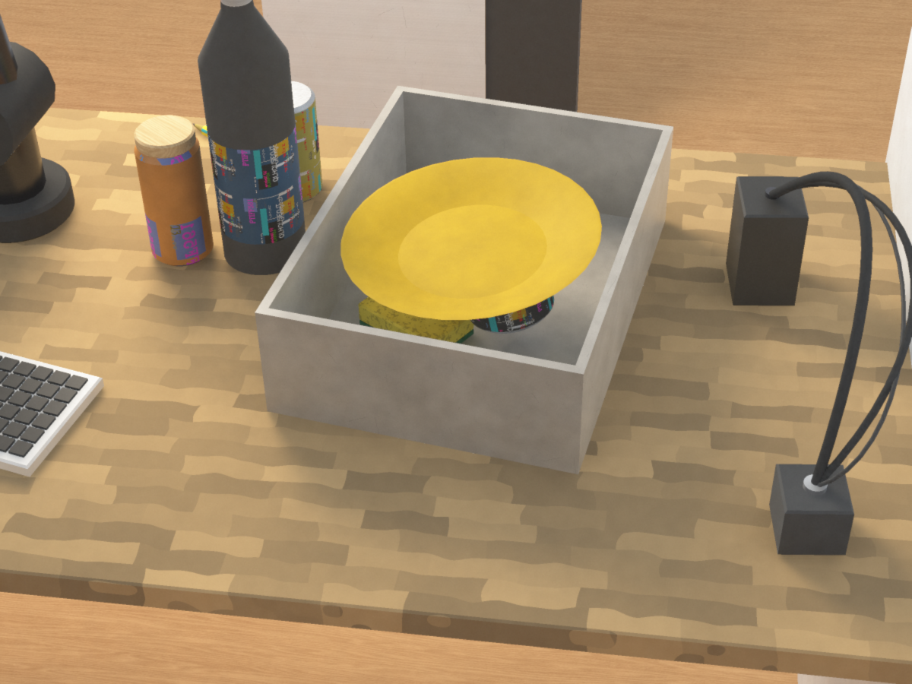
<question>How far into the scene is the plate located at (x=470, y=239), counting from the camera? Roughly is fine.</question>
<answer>About 1.5 m.</answer>
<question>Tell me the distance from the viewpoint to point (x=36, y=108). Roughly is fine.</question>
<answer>About 1.6 m.</answer>
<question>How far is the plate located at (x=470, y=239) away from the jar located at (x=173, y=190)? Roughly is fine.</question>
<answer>About 0.3 m.</answer>
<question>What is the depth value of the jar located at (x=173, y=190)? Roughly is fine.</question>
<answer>About 1.6 m.</answer>
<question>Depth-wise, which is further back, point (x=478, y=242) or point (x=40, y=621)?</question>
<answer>Point (x=40, y=621).</answer>
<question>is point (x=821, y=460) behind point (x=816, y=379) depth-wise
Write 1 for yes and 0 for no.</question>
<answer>0</answer>
